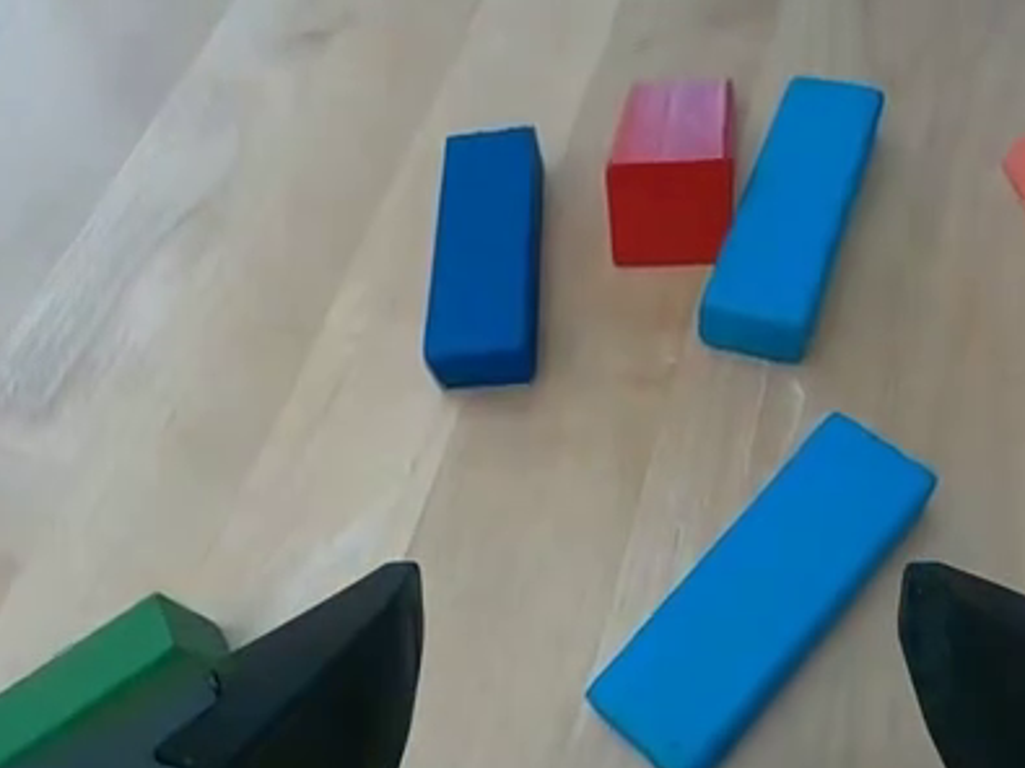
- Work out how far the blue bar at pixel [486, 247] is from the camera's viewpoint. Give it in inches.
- About 8.1 inches
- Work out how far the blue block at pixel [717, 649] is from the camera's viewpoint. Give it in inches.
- About 6.0 inches
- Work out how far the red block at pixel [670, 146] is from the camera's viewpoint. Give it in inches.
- About 7.7 inches
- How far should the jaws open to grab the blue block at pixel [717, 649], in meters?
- About 0.025 meters
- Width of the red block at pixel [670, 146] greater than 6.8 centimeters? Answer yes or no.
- No
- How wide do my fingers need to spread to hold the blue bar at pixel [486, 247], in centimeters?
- About 2.6 centimeters
